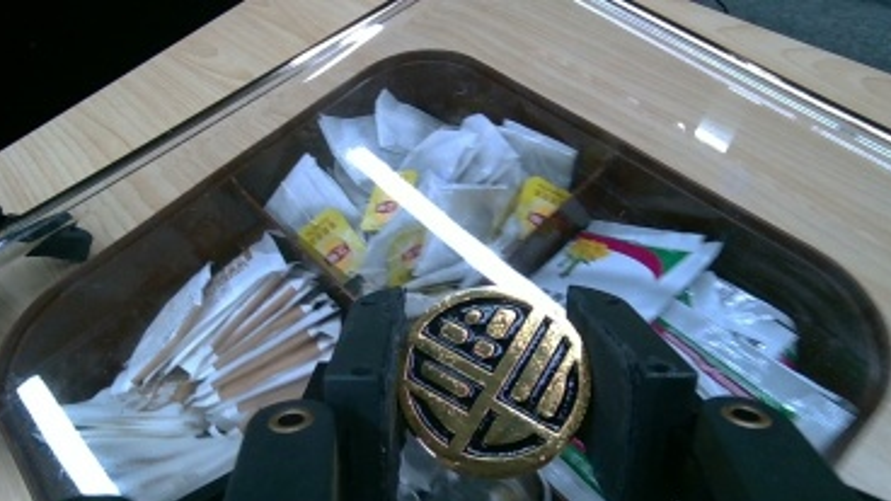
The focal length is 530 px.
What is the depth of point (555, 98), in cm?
33.3
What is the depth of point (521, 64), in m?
0.35
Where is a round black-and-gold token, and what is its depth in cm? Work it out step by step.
Position in the image: (495, 381)
Opposite edges: (472, 474), (516, 297)
Apparent span = √((516 - 472)² + (474 - 297)²) = 182 px
True span ≈ 3.1 cm
Depth = focal length × true span / apparent span = 530 × 3.1 / 182 = 9.0 cm
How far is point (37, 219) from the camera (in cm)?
29.4
